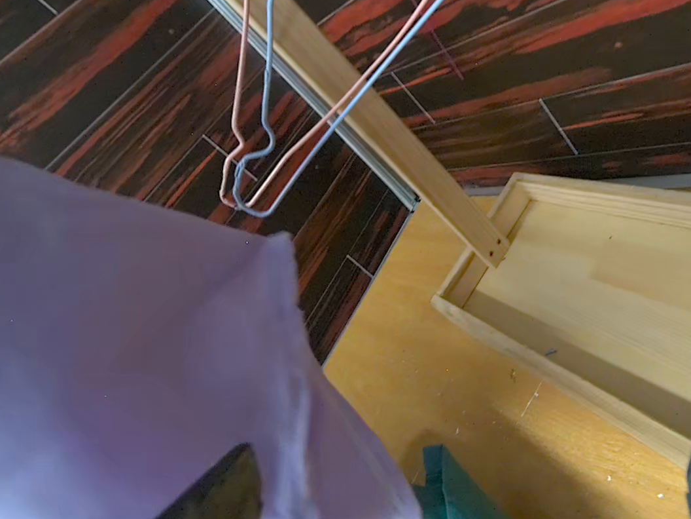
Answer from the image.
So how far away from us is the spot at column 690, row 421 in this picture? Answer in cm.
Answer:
about 33.8 centimetres
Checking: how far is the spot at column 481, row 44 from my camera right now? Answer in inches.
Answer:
about 20.6 inches
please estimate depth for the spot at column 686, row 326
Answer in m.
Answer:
about 0.373 metres
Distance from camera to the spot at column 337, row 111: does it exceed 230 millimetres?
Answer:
yes
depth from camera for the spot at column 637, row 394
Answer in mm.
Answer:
about 385 millimetres
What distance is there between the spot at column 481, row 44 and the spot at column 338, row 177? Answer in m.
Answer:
about 0.466 metres
